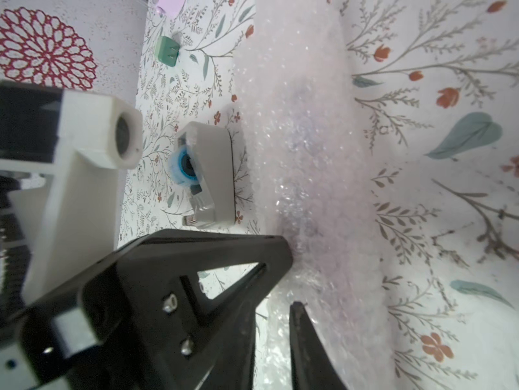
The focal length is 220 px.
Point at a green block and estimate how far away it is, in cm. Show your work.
Pixel: (167, 47)
Endpoints: (155, 47), (177, 54)
Apparent span = √((177 − 155)² + (54 − 47)²) = 23 px
Real span ≈ 4.1 cm
Distance from the camera = focal length × real span ÷ apparent span = 220 × 4.1 ÷ 23 = 39.2 cm
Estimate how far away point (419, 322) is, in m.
0.133
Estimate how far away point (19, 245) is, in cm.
9.5
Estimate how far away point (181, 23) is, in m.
0.405
